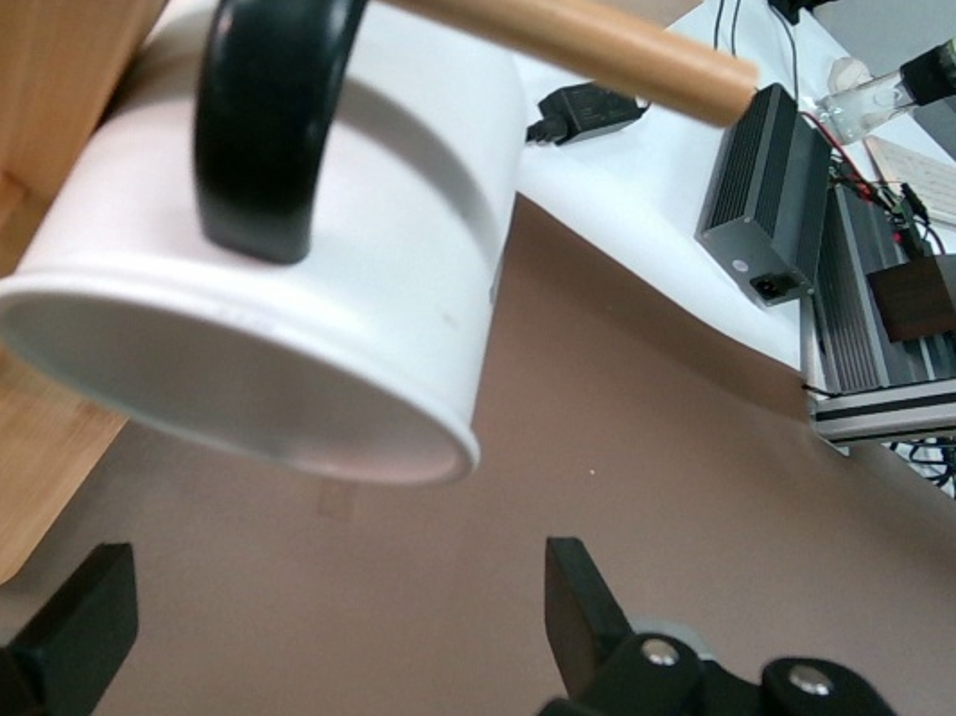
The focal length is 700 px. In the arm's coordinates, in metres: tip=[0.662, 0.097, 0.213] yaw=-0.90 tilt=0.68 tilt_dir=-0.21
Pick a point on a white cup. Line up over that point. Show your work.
White cup: pixel (332, 365)
Where the gripper would land: (133, 543)
Error right in the picture: about -0.039 m, after correcting for the viewing angle (in raw pixels, the point is right of the landing spot)
Error up in the picture: about 0.027 m
Picture right, in the arm's axes = (cos(yaw), sin(yaw)) = (cos(-0.90), sin(-0.90)) = (0.622, -0.783)
Picture up, in the arm's axes = (-sin(yaw), cos(yaw)) = (0.783, 0.622)
Move = error right * picture right + error up * picture up = -0.039 * (0.622, -0.783) + 0.027 * (0.783, 0.622) = (-0.003, 0.047) m
Goal = tip + move = (0.662, 0.097) + (-0.003, 0.047) = (0.659, 0.144) m
Length of the move = sqrt((-0.003)^2 + 0.047^2) = 0.047 m
Lined up before moving (within 0.02 m)? 0.047 >= 0.02, so no
